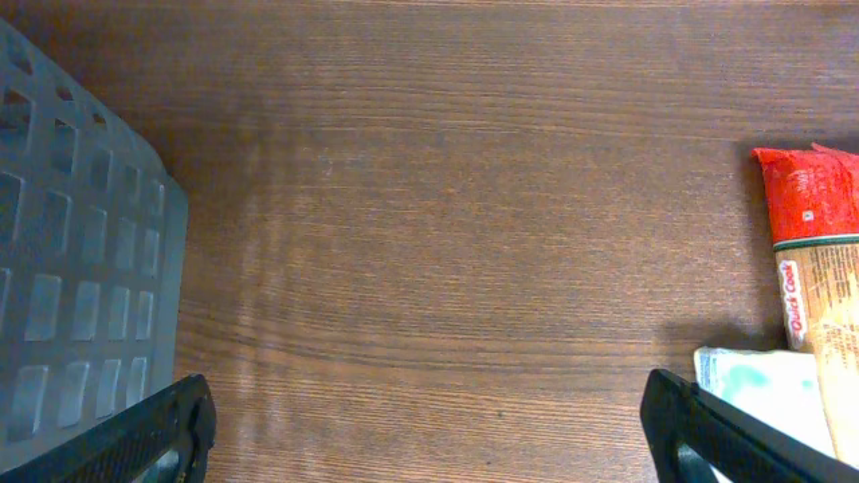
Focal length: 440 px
How far laterally do the gripper fingers have to travel to be aligned with the red pack?
(A) 0.23 meters left (B) 0.23 meters right
(B)
How far ahead of the fingertips, along the gripper's axis, is the red pack?
(A) 0.44 meters (B) 0.12 meters (C) 0.28 meters (D) 0.18 meters
(D)
